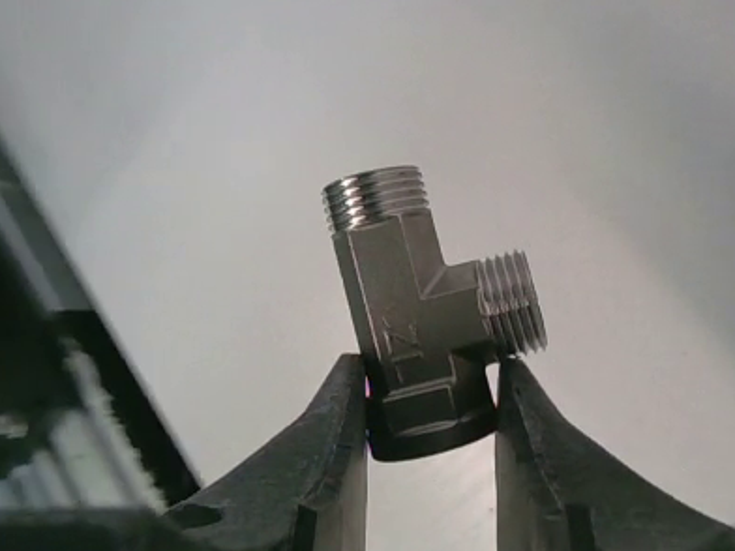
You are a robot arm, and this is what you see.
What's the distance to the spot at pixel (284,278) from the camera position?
0.289 m.

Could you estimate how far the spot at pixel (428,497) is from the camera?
0.251 m.

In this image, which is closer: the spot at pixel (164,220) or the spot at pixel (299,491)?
The spot at pixel (299,491).

